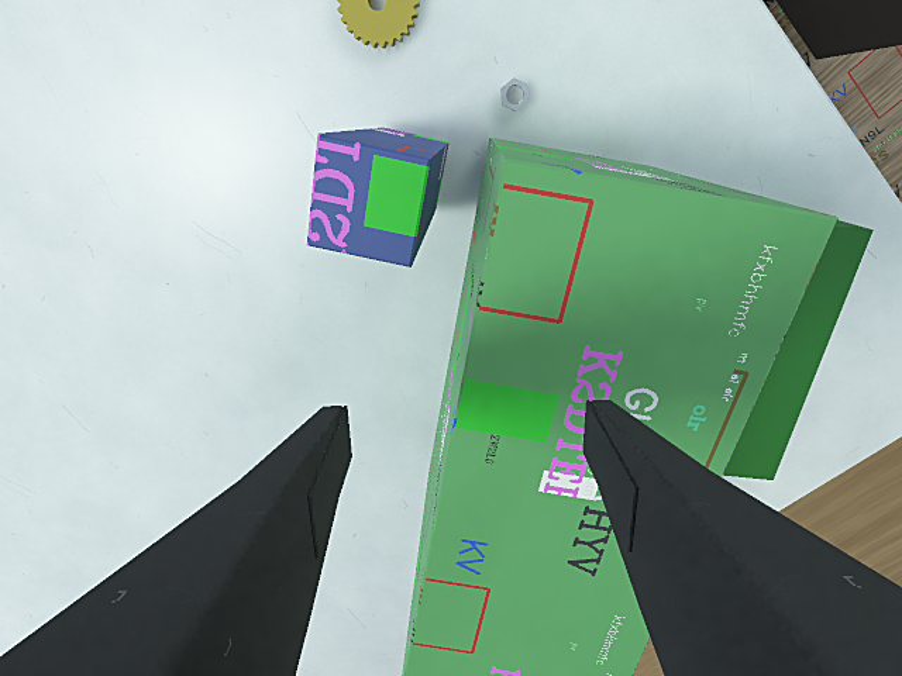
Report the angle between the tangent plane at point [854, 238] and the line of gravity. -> About 90 degrees.
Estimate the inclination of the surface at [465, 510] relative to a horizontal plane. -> About 0 degrees.
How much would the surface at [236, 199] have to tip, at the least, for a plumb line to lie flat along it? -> About 90 degrees.
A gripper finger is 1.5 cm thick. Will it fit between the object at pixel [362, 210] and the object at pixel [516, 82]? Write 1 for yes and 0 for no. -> 1
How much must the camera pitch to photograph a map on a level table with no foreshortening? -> About 23 degrees.
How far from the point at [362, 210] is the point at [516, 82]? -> About 13.3 cm.
